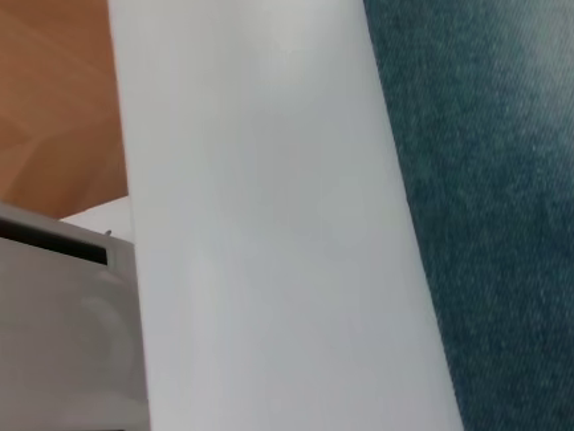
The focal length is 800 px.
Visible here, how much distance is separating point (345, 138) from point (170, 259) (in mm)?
66

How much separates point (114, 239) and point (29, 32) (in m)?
0.736

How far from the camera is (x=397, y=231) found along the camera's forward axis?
0.224 meters

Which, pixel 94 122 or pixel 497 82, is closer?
pixel 497 82

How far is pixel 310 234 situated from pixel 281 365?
3.8 centimetres

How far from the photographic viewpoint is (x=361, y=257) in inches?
8.92

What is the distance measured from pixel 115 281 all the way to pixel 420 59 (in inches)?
19.69

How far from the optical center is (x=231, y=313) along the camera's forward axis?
0.240 m

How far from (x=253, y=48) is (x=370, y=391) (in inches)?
4.43

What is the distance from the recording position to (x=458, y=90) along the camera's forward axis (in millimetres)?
224

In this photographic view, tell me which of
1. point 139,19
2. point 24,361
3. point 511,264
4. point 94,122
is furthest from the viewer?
point 94,122

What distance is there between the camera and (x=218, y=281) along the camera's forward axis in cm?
24.4

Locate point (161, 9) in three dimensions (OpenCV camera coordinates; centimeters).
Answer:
(-4.2, -6.9, 27.3)

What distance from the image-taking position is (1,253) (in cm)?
57.1

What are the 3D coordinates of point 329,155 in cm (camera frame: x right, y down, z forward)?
(1.3, -1.8, 23.7)

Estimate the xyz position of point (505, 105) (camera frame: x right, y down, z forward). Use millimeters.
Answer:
(60, -30, 218)

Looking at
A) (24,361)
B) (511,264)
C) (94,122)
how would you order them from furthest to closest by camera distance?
1. (94,122)
2. (24,361)
3. (511,264)

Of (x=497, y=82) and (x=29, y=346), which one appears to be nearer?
(x=497, y=82)

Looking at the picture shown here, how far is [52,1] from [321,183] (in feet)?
3.900

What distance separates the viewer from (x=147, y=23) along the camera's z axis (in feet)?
0.900

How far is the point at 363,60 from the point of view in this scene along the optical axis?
239 mm

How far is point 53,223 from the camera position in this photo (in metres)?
0.641

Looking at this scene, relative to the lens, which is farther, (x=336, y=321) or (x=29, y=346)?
(x=29, y=346)
